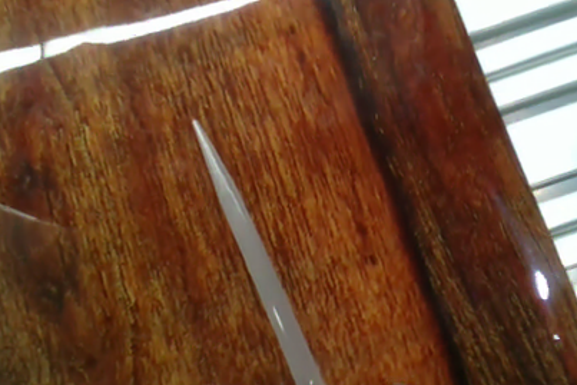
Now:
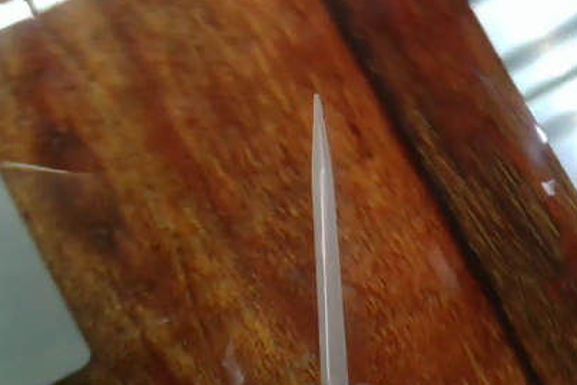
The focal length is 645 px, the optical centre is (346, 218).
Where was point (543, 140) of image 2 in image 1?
[566, 283]
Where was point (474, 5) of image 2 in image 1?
[506, 126]
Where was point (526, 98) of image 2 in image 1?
[552, 231]
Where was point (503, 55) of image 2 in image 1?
[534, 181]
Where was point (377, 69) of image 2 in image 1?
[396, 170]
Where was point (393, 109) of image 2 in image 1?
[406, 215]
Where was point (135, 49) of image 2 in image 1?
[140, 99]
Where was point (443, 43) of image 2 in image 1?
[471, 157]
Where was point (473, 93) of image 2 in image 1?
[496, 215]
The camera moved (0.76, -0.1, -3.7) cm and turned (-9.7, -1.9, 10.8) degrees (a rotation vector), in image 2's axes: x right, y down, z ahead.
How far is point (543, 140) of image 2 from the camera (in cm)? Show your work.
Match in image 1: (566, 283)
Lens distortion: small
Corrected for the turn = (566, 283) rotated by (9.7, 1.9, -10.8) degrees = (589, 129)
Disparity in x = 589 - 543 = 46 px
Pixels from centre = 589 - 346 = 243 px
Depth = (focal length * move right - pixels from centre * move ahead) / disparity = (645 * 0.76 - 243 * (-3.7)) / 46 = (490.2 - (-899.1)) / 46 = 1389.3 / 46 = 30.2 cm
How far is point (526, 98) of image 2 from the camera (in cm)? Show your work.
Match in image 1: (552, 231)
Lens distortion: small
Corrected for the turn = (552, 231) rotated by (9.7, 1.9, -10.8) degrees = (568, 79)
Disparity in x = 568 - 526 = 42 px
Pixels from centre = 568 - 346 = 222 px
Depth = (focal length * move right - pixels from centre * move ahead) / disparity = (645 * 0.76 - 222 * (-3.7)) / 42 = (490.2 - (-821.4)) / 42 = 1311.6 / 42 = 31.2 cm
